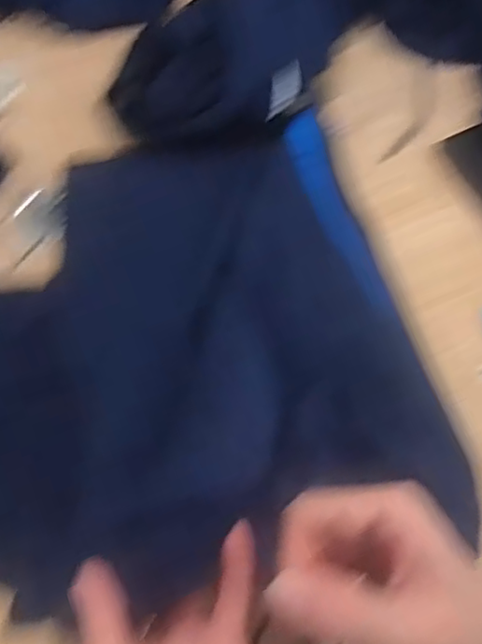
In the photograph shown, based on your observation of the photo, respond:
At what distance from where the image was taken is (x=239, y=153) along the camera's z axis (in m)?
0.598

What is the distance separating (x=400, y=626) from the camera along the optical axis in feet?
0.752

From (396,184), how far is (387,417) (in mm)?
250

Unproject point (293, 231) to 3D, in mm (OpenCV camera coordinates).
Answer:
(48, -83, 563)

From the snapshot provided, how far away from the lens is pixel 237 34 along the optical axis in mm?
625

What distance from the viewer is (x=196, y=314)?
0.505 metres

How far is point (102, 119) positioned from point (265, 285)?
0.902ft

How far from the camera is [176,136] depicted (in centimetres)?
62.7

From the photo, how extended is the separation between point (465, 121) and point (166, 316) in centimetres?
37.4

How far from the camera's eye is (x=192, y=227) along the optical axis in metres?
0.555

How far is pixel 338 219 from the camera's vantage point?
583 millimetres

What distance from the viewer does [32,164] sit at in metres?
0.643

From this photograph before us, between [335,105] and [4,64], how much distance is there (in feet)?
1.217

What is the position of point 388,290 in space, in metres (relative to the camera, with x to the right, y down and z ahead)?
(0.133, -0.029, 0.557)

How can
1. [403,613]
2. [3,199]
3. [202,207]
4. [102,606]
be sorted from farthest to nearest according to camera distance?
[3,199]
[202,207]
[102,606]
[403,613]

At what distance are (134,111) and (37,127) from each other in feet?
0.334

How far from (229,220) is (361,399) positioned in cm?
19.8

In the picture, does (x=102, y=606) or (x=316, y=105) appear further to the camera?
(x=316, y=105)

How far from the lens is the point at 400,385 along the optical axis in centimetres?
50.0

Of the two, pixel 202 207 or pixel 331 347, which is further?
pixel 202 207

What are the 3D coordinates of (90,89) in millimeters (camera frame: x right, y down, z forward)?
(-159, -247, 662)

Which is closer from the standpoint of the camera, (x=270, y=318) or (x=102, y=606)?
(x=102, y=606)

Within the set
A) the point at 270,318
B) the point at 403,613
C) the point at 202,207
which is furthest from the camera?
the point at 202,207
